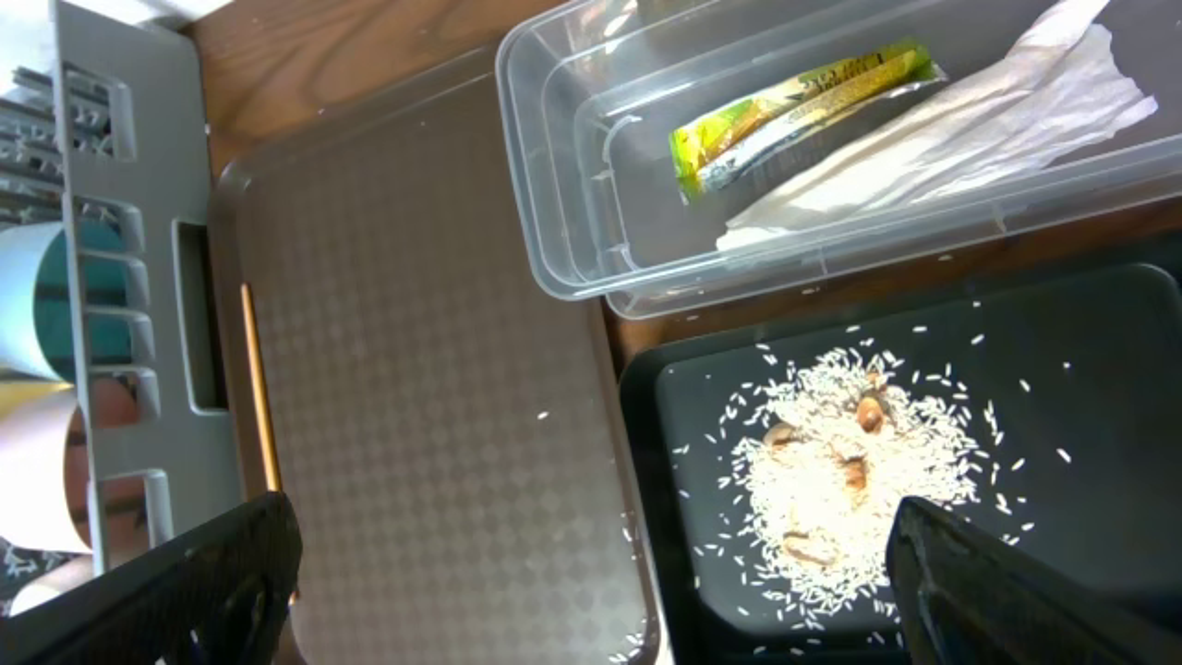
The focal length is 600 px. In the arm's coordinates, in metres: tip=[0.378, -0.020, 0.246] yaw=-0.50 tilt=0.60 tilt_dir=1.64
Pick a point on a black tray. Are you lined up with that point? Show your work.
Black tray: at (1085, 313)
Going straight down, the gripper lands at: (743, 422)
Offset right in the picture ≈ 0.157 m
Offset up in the picture ≈ 0.056 m
Picture right, in the arm's axes = (cos(yaw), sin(yaw)) = (cos(-0.50), sin(-0.50)) = (0.878, -0.479)
Picture up, in the arm's axes = (-sin(yaw), cos(yaw)) = (0.479, 0.878)
Move = offset right · picture right + offset up · picture up = 0.157 · (0.878, -0.479) + 0.056 · (0.479, 0.878) = (0.165, -0.026) m
New position = tip + move = (0.378, -0.020) + (0.165, -0.026) = (0.543, -0.046) m
Distance to move = √(0.165² + (-0.026)²) = 0.167 m
Lined up (within 0.02 m)? 0.167 ≥ 0.02, so no
